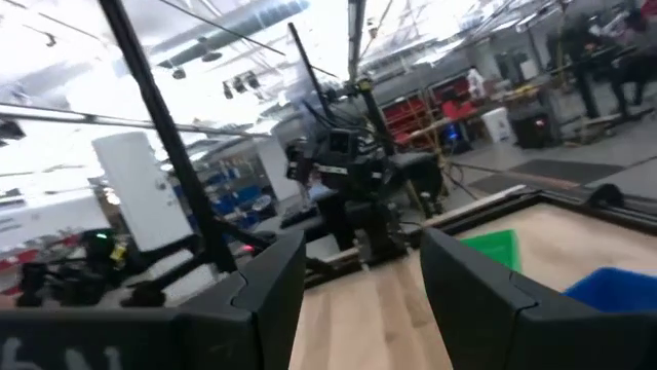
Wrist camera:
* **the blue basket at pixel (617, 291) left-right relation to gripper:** right
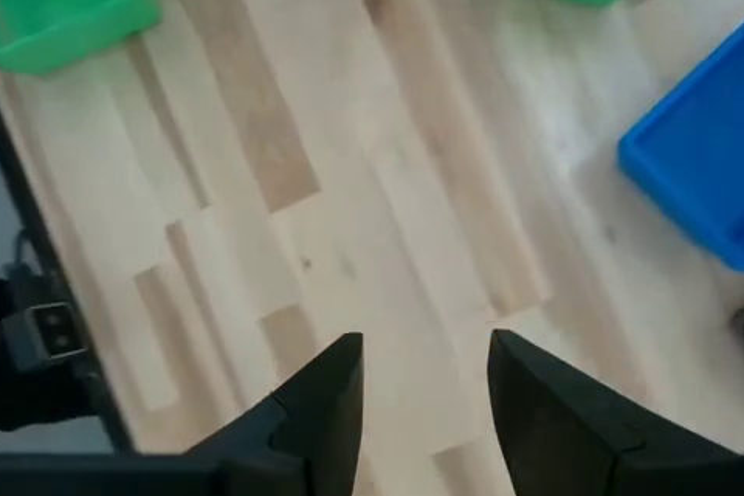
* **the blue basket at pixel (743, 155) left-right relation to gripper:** right
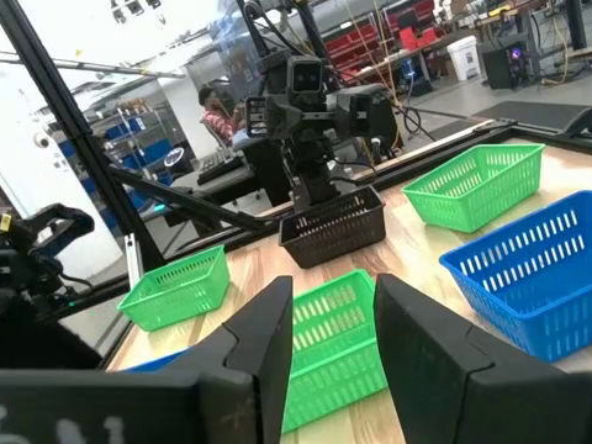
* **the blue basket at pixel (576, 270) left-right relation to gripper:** right
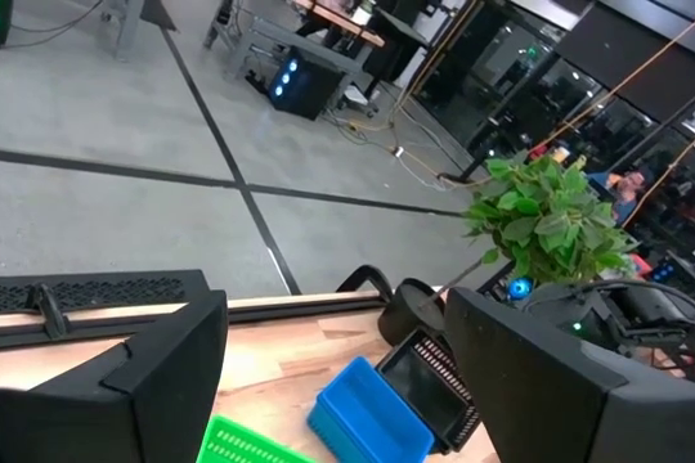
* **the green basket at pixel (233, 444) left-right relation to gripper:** left
